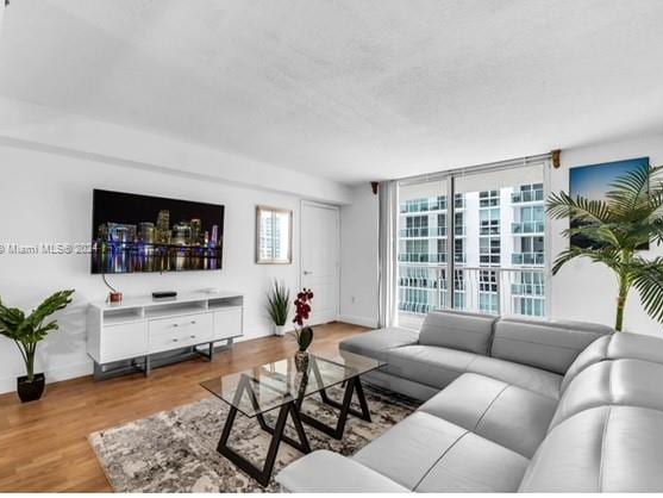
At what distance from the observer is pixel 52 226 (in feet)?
10.1

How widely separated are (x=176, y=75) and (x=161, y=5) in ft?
2.28

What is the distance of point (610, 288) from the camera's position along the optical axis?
3793 mm

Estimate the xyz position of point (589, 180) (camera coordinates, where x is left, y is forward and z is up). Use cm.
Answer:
(-293, 395, 78)

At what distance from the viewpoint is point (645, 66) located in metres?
2.31

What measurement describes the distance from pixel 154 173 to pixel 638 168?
532 cm

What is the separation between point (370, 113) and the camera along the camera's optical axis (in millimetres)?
2990

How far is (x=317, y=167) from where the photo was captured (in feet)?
15.8

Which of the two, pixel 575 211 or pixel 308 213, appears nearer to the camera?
pixel 575 211

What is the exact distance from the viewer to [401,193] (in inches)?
226

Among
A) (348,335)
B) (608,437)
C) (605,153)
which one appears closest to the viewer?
(608,437)

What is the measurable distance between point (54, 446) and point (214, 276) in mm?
2515

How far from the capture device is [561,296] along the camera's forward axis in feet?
13.4

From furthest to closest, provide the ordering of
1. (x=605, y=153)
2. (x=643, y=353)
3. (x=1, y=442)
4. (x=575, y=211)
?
(x=605, y=153) > (x=575, y=211) > (x=1, y=442) > (x=643, y=353)

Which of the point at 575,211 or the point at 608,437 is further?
the point at 575,211

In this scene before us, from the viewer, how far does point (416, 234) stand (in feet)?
18.7

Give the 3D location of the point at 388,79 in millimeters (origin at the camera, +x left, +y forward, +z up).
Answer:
(-403, 2403, 1213)

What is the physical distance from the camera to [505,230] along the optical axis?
481 cm

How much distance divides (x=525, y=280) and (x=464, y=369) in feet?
8.98

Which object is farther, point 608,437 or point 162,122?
point 162,122

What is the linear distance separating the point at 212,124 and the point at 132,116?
2.32 ft

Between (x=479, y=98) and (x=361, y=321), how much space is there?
4.10 m

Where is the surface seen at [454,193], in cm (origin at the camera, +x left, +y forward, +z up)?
(-184, 512, 83)
